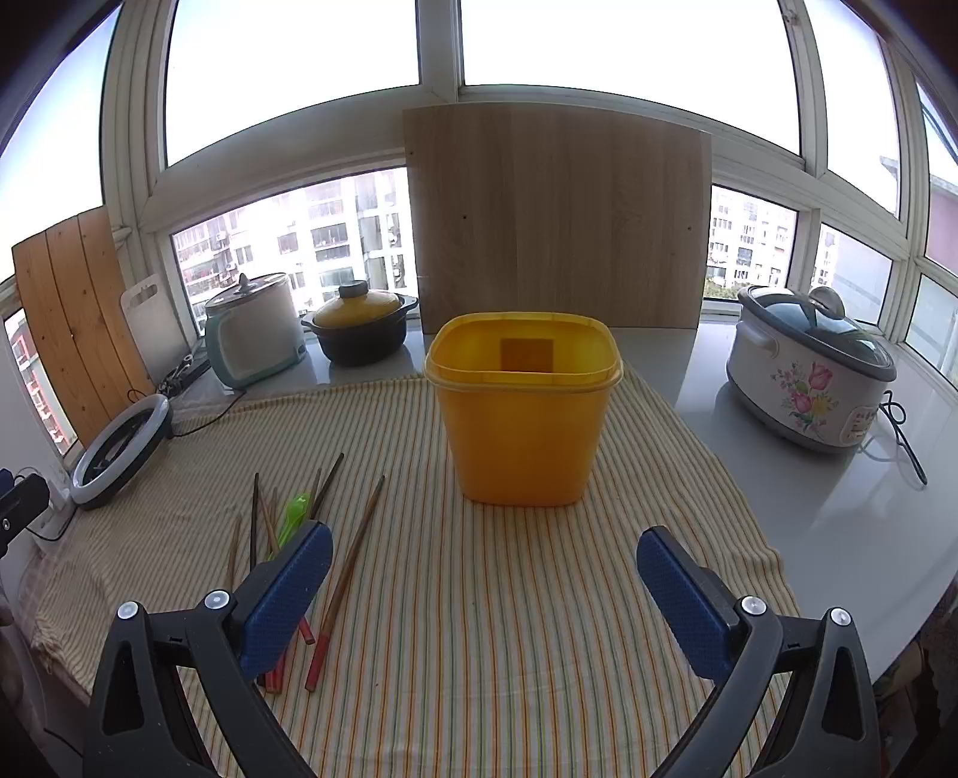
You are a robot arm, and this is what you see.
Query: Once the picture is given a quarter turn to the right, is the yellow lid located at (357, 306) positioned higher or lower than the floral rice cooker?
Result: higher
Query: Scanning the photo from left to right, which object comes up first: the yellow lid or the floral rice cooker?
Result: the yellow lid
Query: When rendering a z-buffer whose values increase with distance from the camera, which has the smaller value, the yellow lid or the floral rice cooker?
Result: the floral rice cooker
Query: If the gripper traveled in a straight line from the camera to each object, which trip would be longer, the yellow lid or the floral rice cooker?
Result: the yellow lid
